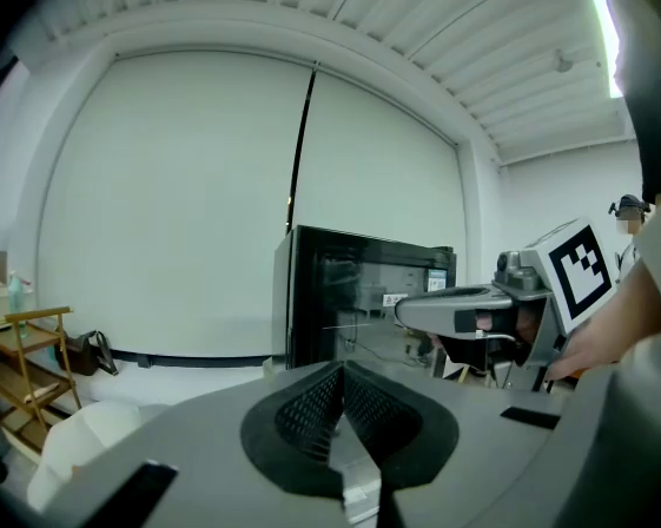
The spot at pixel (323,130) is at a depth of 1046 mm.
The fridge @ (365,299) sits 275 mm from the camera.
In this image, the depth of the spot at pixel (389,276) is roughly 293 mm.
